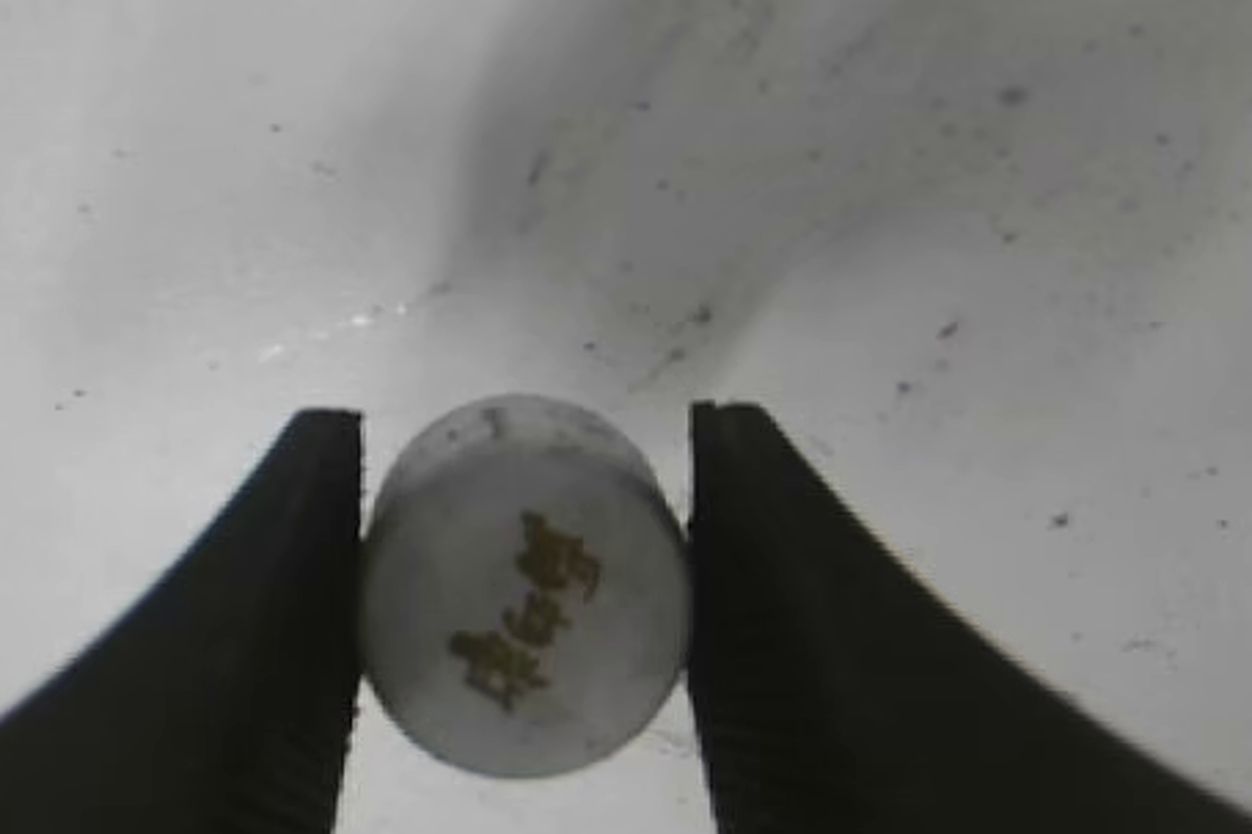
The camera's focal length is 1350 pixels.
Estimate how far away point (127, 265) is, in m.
0.16
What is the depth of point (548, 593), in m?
0.11
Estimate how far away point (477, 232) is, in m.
0.15
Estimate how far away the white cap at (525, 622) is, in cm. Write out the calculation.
Real size ≈ 3.1 cm
Endpoints: (525, 397), (525, 774)
Size in the image = 774 - 397 = 377 px
Depth = focal length * real size / size in the image = 1350 * 3.1 / 377 = 11.1 cm
